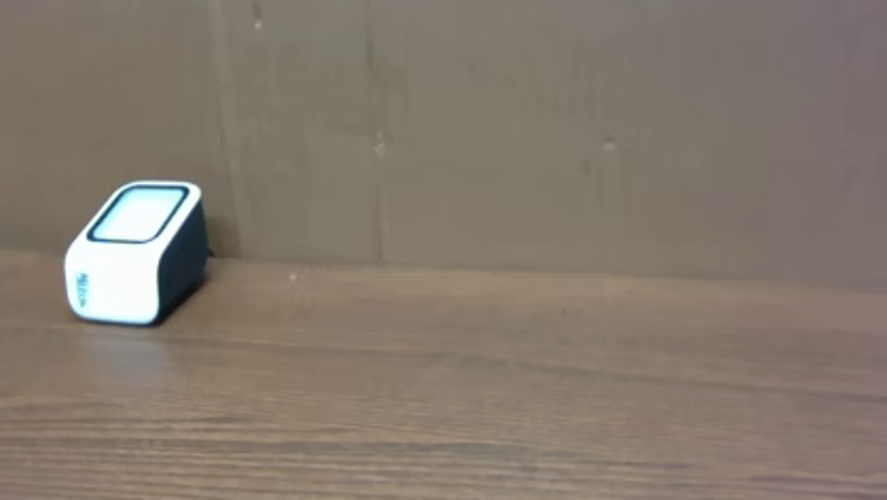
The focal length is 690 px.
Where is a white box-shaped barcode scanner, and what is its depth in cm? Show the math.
Location: (136, 257)
Endpoints: (69, 247), (207, 257)
Span in the image = √((207 - 69)² + (257 - 247)²) = 138 px
True span ≈ 11.6 cm
Distance from the camera = focal length × true span / span in the image = 690 × 11.6 / 138 = 58.0 cm
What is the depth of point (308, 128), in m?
0.621
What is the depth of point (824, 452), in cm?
37.7
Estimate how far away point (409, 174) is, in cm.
61.5
